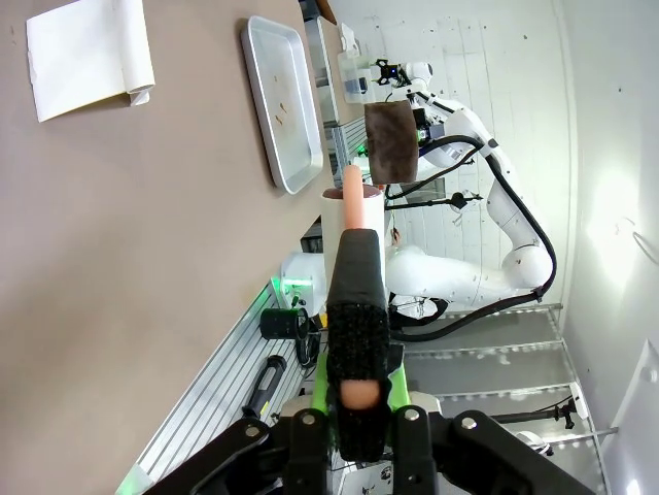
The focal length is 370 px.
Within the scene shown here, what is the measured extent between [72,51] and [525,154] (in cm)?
372.7

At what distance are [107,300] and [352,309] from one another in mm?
303

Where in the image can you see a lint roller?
[355,221]

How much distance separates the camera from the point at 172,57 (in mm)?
412

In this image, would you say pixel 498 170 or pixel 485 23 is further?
pixel 485 23

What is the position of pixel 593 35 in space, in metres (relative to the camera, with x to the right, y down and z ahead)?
(2.063, -1.704, 2.041)

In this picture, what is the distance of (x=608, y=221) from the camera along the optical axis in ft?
8.04

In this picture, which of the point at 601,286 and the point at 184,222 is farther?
the point at 601,286

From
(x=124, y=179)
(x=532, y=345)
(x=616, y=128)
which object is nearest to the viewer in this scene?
(x=124, y=179)

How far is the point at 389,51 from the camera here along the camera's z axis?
125.45 inches

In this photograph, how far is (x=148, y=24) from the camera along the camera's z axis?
1.185ft

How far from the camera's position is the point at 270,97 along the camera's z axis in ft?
2.29

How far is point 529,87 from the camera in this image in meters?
2.92

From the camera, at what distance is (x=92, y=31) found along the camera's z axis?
23.3 centimetres

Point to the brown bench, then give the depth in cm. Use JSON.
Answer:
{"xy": [125, 268], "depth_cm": 34.3}

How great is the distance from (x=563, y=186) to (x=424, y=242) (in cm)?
157.1

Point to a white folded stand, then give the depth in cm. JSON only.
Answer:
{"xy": [88, 53], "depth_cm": 23.7}

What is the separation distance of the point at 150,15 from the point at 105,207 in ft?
0.84

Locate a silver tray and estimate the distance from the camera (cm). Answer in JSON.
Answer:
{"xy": [293, 144], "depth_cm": 80.2}

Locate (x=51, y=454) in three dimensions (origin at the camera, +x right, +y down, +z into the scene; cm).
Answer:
(-23.8, 17.2, 21.9)

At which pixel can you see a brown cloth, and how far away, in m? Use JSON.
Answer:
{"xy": [390, 139], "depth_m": 0.714}

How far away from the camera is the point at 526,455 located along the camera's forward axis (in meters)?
0.08
